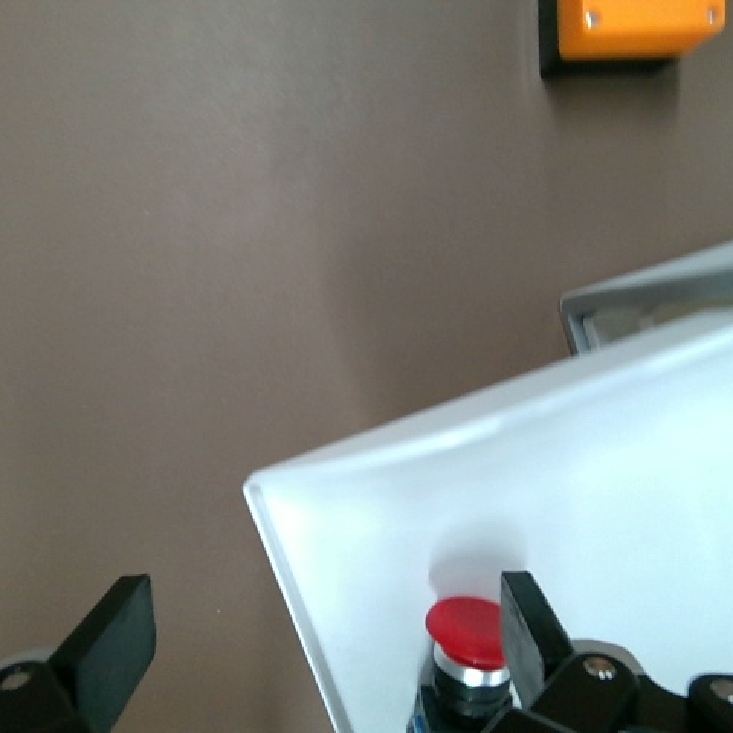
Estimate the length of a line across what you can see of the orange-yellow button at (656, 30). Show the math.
Real size ≈ 8.2 cm
Endpoints: (559, 30), (720, 30)
Size in the image = 720 - 559 = 161 px
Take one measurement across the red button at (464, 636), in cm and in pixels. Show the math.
Real size ≈ 2.7 cm
Endpoints: (461, 598), (467, 667)
Size in the image = √((467 - 461)² + (667 - 598)²) = 69 px
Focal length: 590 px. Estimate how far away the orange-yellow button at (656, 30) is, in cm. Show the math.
Distance from the camera = focal length · real size / size in the image = 590 · 8.2 / 161 = 30.0 cm
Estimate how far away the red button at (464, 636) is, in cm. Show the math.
Distance from the camera = focal length · real size / size in the image = 590 · 2.7 / 69 = 23.1 cm
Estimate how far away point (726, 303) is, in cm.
21.9
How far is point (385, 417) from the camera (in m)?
0.38
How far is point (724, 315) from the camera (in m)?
0.21
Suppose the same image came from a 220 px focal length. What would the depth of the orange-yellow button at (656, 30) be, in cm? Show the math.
Distance from the camera = focal length · real size / size in the image = 220 · 8.2 / 161 = 11.2 cm
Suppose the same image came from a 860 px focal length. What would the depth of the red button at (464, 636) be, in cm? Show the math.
Distance from the camera = focal length · real size / size in the image = 860 · 2.7 / 69 = 33.7 cm
